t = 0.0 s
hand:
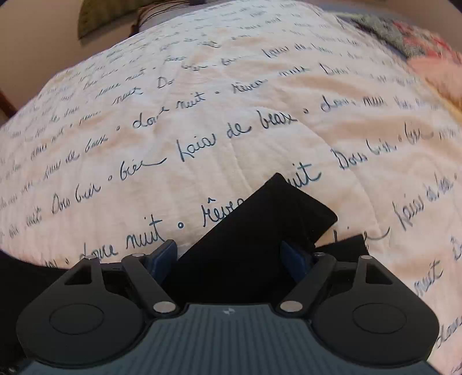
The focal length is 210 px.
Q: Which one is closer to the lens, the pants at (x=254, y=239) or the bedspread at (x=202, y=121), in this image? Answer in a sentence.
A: Between the pants at (x=254, y=239) and the bedspread at (x=202, y=121), the one more in the foreground is the pants.
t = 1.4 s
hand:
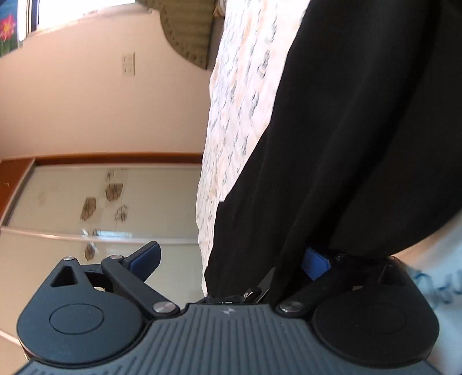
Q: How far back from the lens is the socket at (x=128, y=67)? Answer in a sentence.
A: The camera sees the socket at (x=128, y=67) at a depth of 113.7 centimeters.
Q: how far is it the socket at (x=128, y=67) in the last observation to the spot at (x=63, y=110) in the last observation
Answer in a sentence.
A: Going straight from the socket at (x=128, y=67) in the last observation to the spot at (x=63, y=110) in the last observation covers 67.6 centimeters.
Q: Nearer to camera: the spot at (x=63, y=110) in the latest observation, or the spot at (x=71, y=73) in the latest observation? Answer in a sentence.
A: Comparing the spot at (x=63, y=110) in the latest observation with the spot at (x=71, y=73) in the latest observation, the nearer to the camera is the spot at (x=71, y=73) in the latest observation.
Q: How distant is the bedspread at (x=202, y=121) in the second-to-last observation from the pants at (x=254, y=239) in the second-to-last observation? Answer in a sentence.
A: The distance of the pants at (x=254, y=239) in the second-to-last observation from the bedspread at (x=202, y=121) in the second-to-last observation is about 12.3 centimeters.
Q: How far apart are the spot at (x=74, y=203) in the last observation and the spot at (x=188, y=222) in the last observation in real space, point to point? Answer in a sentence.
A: Measured in 3D, the distance from the spot at (x=74, y=203) in the last observation to the spot at (x=188, y=222) in the last observation is 89.0 centimeters.
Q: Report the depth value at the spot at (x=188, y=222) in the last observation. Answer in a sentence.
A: Measured from the camera, the spot at (x=188, y=222) in the last observation is 135.7 centimeters away.
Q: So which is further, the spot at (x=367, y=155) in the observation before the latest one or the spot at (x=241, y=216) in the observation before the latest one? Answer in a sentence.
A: Seen from the camera, of the spot at (x=367, y=155) in the observation before the latest one and the spot at (x=241, y=216) in the observation before the latest one the further one is the spot at (x=367, y=155) in the observation before the latest one.
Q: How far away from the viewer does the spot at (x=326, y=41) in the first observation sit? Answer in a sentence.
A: The camera sees the spot at (x=326, y=41) in the first observation at a depth of 23.8 centimeters.
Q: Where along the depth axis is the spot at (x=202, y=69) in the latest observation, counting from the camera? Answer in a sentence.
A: The distance between the camera and the spot at (x=202, y=69) in the latest observation comes out to 123.9 centimeters.
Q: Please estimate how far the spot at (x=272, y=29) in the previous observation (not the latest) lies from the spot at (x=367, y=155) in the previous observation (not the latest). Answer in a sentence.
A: The Euclidean distance from the spot at (x=272, y=29) in the previous observation (not the latest) to the spot at (x=367, y=155) in the previous observation (not the latest) measures 26.3 centimeters.
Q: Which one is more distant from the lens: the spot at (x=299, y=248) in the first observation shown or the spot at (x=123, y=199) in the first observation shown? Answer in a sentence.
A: From the camera's viewpoint, the farther of the spot at (x=299, y=248) in the first observation shown and the spot at (x=123, y=199) in the first observation shown is the spot at (x=123, y=199) in the first observation shown.
